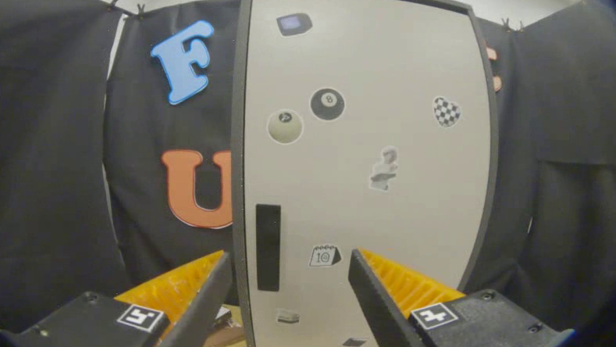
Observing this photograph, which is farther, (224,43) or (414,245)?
(224,43)

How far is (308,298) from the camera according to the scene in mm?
360

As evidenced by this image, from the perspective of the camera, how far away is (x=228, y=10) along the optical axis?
80.6 centimetres

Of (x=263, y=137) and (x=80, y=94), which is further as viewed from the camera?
(x=80, y=94)

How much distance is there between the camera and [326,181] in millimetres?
334

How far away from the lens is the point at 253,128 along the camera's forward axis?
0.329 meters

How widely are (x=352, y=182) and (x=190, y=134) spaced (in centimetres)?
73.9

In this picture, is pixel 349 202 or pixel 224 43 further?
pixel 224 43

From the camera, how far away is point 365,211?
33.8cm

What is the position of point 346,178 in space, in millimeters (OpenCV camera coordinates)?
(50, 8, 333)

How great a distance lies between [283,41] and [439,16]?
268 millimetres

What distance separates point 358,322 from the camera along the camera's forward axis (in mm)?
365

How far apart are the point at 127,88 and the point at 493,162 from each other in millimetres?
1209

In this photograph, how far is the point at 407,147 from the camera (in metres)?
0.325

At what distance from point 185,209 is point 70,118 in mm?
631

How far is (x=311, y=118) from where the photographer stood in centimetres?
32.5

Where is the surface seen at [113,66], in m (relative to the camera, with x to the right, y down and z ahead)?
(-0.860, -0.548, 0.800)

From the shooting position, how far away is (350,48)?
0.312 meters

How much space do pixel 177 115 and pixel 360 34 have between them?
0.795 meters

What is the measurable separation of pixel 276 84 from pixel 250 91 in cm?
3.8

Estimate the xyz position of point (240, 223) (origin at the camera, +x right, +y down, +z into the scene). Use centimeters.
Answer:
(-9.5, 8.3, 34.8)
